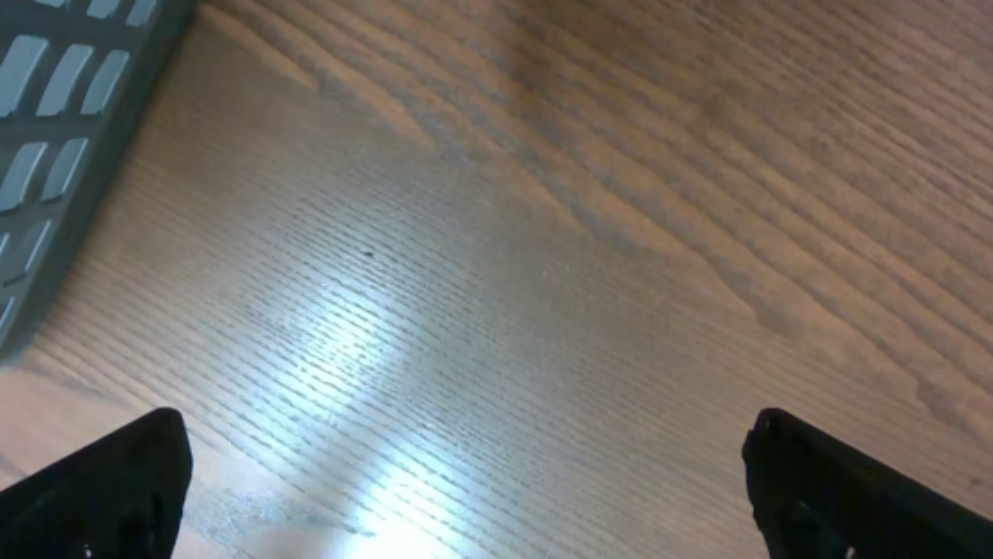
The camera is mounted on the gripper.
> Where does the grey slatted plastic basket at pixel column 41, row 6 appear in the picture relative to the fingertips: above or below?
In the picture, the grey slatted plastic basket at pixel column 41, row 6 is above the fingertips.
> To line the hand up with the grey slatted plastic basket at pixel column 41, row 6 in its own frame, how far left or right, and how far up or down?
It's 4.5 inches to the left and 2.4 inches up in the gripper's frame.
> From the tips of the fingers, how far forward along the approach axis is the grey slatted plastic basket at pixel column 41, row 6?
3.8 inches or so.
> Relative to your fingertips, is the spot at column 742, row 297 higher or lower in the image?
In the image, the spot at column 742, row 297 appears higher than the fingertips.
